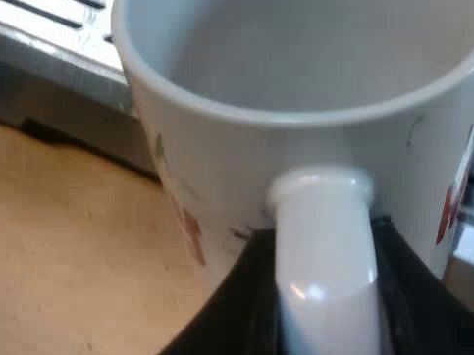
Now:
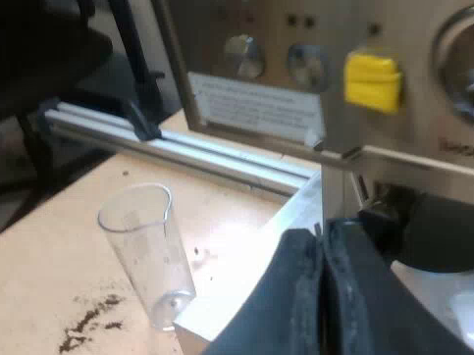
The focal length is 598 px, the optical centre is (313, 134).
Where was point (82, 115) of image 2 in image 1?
out of view
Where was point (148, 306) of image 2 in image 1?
out of view
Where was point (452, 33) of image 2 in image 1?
out of view
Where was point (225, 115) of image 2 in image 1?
out of view
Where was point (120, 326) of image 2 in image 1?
out of view
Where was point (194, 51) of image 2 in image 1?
out of view
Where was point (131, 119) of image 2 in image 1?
out of view
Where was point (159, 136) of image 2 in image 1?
out of view
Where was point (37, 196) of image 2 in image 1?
out of view
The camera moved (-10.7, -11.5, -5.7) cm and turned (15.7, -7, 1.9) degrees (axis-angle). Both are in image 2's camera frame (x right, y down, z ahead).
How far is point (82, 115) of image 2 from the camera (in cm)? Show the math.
Match in image 1: out of view, so can't triangulate
Estimated depth: about 77.3 cm
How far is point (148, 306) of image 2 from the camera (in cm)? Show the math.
Match in image 1: out of view, so can't triangulate
Estimated depth: about 47.2 cm
